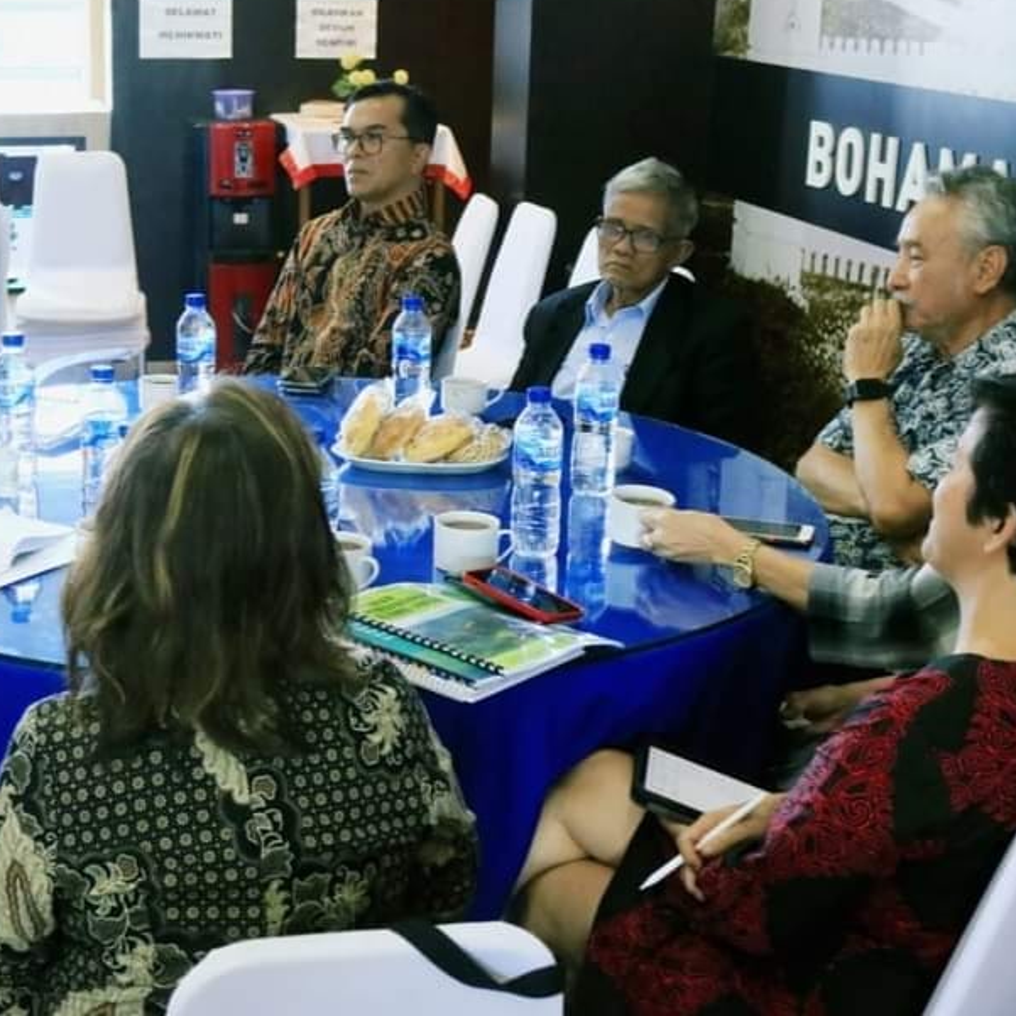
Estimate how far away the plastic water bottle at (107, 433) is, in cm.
281.1
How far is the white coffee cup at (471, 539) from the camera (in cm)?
236.7
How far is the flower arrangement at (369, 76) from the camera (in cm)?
732.0
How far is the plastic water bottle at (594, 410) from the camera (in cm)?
274.6
